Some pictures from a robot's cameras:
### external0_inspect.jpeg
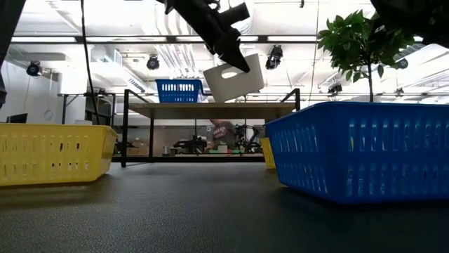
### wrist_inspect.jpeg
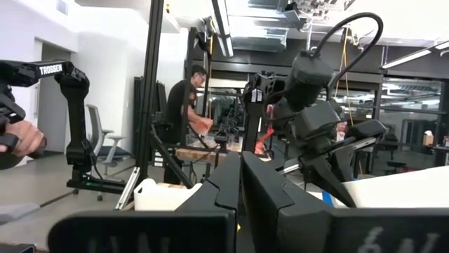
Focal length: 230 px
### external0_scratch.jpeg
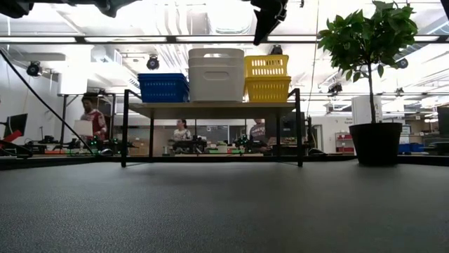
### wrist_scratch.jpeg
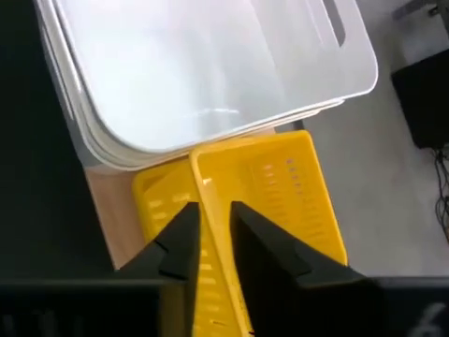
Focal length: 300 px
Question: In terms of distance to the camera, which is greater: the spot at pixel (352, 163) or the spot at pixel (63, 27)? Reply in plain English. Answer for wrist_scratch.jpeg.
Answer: The spot at pixel (352, 163), by depth.

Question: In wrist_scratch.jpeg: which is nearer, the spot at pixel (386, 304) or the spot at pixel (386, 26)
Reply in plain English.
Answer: Pretty sure it's the spot at pixel (386, 304).

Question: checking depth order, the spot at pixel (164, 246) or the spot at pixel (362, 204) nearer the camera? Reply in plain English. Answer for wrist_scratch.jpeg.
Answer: Closer: the spot at pixel (164, 246)

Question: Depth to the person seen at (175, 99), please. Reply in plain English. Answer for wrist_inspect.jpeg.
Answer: I'd estimate 7.8 feet.

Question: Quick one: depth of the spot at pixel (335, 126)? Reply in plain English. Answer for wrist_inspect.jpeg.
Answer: It's roughly 1.0 feet from the lens.

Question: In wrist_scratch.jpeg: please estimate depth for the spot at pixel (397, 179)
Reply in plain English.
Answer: It's about 7.0 feet away.

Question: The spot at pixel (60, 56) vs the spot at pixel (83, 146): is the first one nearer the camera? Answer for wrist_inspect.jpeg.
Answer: No.

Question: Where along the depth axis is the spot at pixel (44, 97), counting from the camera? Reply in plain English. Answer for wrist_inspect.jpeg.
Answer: It's about 13.9 feet away.

